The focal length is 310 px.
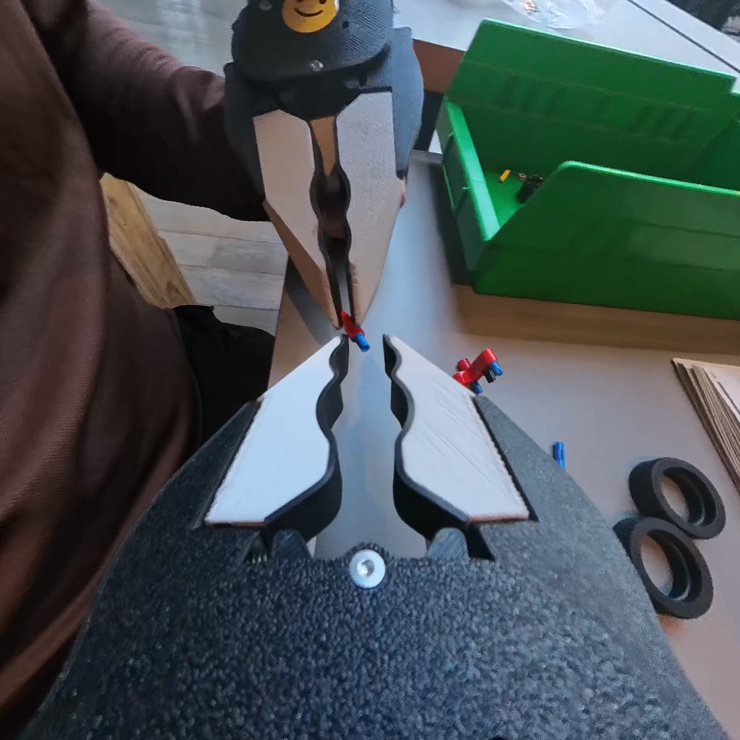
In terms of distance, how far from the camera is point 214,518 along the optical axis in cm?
6.3

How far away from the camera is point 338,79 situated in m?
0.138

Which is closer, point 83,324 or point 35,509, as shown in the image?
point 35,509

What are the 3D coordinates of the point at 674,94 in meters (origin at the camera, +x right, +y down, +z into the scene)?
(0.280, -0.253, 0.285)

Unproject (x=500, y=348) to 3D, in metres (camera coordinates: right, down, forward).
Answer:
(0.093, -0.015, 0.220)

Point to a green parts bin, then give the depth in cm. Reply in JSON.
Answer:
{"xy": [600, 224], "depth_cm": 18.0}

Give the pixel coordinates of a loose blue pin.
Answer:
[559, 454]

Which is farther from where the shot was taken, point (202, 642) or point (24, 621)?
point (24, 621)

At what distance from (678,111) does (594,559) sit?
0.447 m

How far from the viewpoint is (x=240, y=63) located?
0.455 feet

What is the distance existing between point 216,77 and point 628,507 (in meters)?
0.377

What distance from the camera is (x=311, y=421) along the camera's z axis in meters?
0.087

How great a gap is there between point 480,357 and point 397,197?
0.319ft

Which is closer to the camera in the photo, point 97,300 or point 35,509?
point 35,509

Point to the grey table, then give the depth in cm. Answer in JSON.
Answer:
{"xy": [560, 400], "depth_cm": 20.6}

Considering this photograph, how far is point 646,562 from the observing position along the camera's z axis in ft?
0.536

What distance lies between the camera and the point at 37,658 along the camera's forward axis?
0.462 ft

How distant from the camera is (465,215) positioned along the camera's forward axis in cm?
22.6

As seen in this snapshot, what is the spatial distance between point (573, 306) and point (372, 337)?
173 mm

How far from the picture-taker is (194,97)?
0.210 metres
